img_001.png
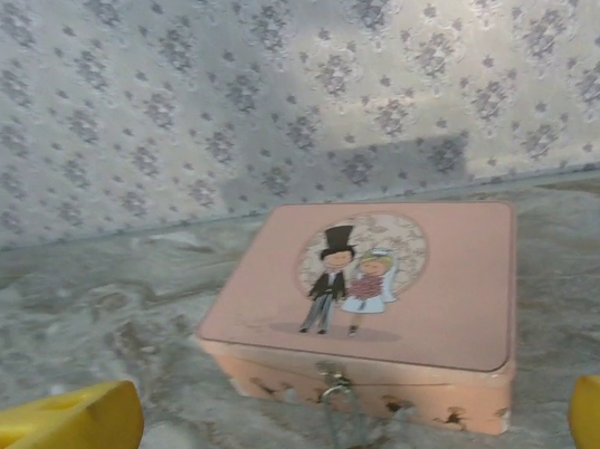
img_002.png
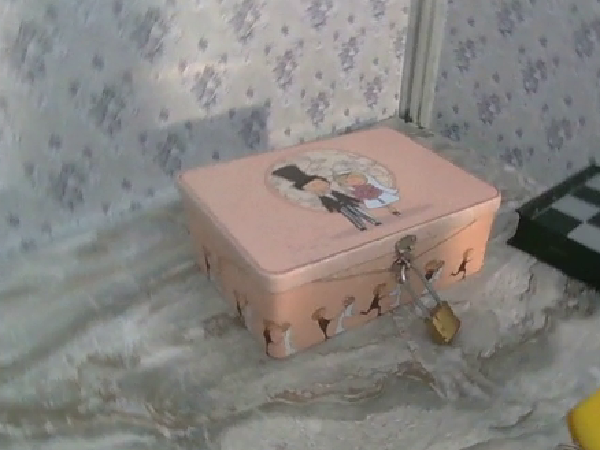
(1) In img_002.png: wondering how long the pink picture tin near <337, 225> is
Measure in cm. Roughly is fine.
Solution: 28
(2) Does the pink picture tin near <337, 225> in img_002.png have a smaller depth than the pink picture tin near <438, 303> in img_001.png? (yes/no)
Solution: No
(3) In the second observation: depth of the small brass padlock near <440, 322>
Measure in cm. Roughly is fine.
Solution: 45
